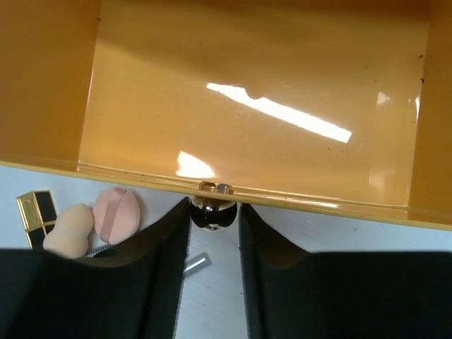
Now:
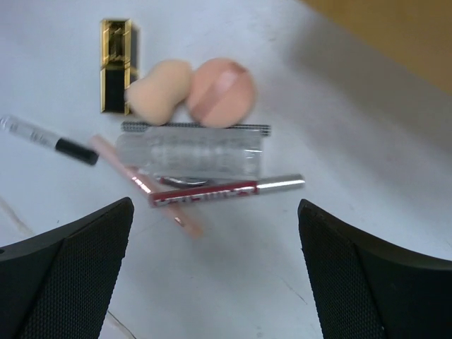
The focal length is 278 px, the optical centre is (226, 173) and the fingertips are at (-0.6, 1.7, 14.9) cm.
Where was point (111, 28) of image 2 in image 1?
[24, 201]
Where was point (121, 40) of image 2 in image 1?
[33, 206]
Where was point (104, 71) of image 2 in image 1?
[28, 233]
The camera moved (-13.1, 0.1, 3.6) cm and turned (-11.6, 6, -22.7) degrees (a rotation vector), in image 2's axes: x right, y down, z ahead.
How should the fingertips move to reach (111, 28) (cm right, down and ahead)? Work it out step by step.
Match in image 1: (24, 201)
Lens distortion: small
Corrected for the turn = (24, 201) rotated by (11.6, -6, 22.7) degrees = (-14, 50)
Shift in x = -14 - 111 = -125 px
Pixels from centre = -14 - 226 = -240 px
Depth = (focal length * move right - pixels from centre * move ahead) / shift = (278 * (-13.1) - (-240) * 3.6) / (-125) = (-3641.8 - (-864)) / (-125) = -2777.8 / (-125) = 22.2 cm
Right of the camera ~ -9.3 cm
Down from the camera ~ -11.8 cm
Offset = (right, down, depth) - fingertips = (-9.3, -11.8, 22.2) - (-0.6, 1.7, 14.9) = (-8.7, -13.5, 7.3) cm
Between the fingers? no
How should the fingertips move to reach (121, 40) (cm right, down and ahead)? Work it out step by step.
Match in image 1: (33, 206)
Lens distortion: small
Corrected for the turn = (33, 206) rotated by (11.6, -6, 22.7) degrees = (-5, 59)
Shift in x = -5 - 121 = -126 px
Pixels from centre = -5 - 226 = -231 px
Depth = (focal length * move right - pixels from centre * move ahead) / shift = (278 * (-13.1) - (-231) * 3.6) / (-126) = (-3641.8 - (-831.6)) / (-126) = -2810.2 / (-126) = 22.3 cm
Right of the camera ~ -8.5 cm
Down from the camera ~ -10.8 cm
Offset = (right, down, depth) - fingertips = (-8.5, -10.8, 22.3) - (-0.6, 1.7, 14.9) = (-7.9, -12.5, 7.4) cm
Between the fingers? no
